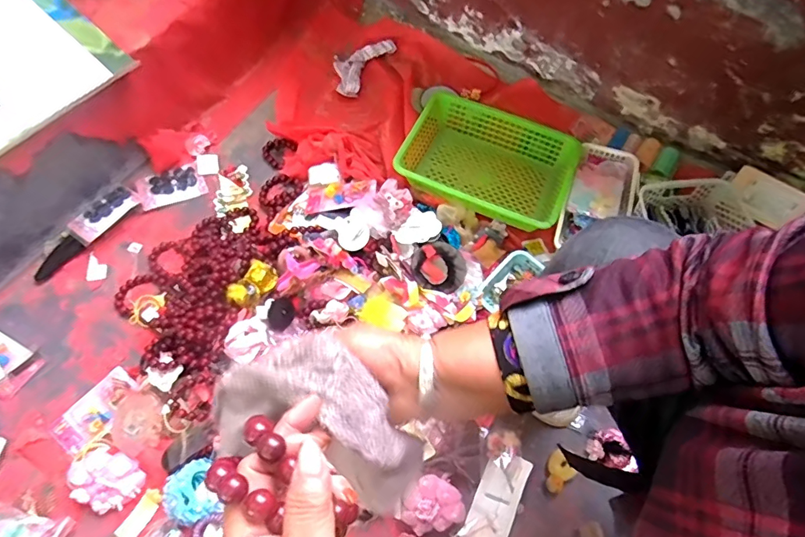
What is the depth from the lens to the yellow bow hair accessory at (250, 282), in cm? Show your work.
Edges: (272, 265), (233, 305)
Physical span across the line of sight ≈ 9.4 cm
Apparent span = √((272 - 233)² + (305 - 265)²) = 56 px
Focal length ≈ 460 px
Distance = focal length × physical span / apparent span = 460 × 9.4 / 56 = 77.2 cm
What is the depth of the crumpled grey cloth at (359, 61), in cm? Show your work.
Edges: (389, 39), (341, 95)
Physical span across the line of sight ≈ 17.0 cm
Apparent span = √((389 - 341)² + (95 - 39)²) = 74 px
Distance = focal length × physical span / apparent span = 460 × 17.0 / 74 = 105.7 cm
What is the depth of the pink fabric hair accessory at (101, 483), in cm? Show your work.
Edges: (72, 461), (135, 497)
Physical span across the line of sight ≈ 11.0 cm
Apparent span = √((135 - 72)² + (497 - 461)²) = 73 px
Distance = focal length × physical span / apparent span = 460 × 11.0 / 73 = 69.3 cm
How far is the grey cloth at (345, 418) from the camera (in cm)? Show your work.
Edges: (217, 385), (424, 461)
Physical span across the line of sight ≈ 15.9 cm
Apparent span = √((424 - 217)² + (461 - 385)²) = 221 px
Distance = focal length × physical span / apparent span = 460 × 15.9 / 221 = 33.1 cm
